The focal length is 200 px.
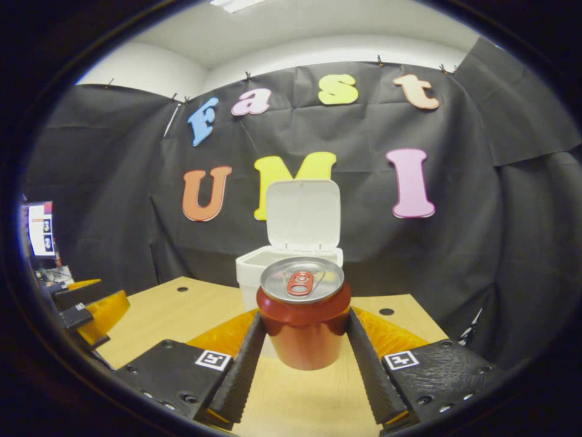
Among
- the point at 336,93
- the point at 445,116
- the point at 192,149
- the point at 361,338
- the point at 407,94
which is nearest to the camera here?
the point at 361,338

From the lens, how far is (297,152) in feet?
2.57

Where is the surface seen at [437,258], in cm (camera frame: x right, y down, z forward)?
(56.3, 17.3, 57.7)

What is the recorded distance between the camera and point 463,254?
0.52m

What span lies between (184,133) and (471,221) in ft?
5.24

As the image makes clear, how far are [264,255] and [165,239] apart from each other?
2.763 feet

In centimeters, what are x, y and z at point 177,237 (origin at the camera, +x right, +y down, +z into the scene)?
(-63.1, 11.1, 93.2)

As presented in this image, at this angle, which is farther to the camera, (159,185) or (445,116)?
(159,185)

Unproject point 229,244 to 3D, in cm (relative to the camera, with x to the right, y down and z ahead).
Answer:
(-28.3, 13.4, 84.9)

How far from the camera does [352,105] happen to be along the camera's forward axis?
2.351 ft

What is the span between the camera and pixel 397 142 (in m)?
0.63

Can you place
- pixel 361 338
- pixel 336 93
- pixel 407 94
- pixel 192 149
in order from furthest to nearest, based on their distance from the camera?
pixel 192 149, pixel 336 93, pixel 407 94, pixel 361 338

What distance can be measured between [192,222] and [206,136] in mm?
553

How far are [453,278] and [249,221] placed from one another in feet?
3.02

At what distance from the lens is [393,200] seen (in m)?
0.63

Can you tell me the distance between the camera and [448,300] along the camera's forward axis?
0.53m

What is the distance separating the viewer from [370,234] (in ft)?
2.18

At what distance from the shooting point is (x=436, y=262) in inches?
22.77

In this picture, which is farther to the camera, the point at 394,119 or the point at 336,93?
the point at 336,93

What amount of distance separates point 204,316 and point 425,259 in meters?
0.86

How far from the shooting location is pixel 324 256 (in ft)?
1.49

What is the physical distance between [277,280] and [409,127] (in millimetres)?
841

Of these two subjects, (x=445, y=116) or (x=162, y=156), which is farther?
(x=162, y=156)
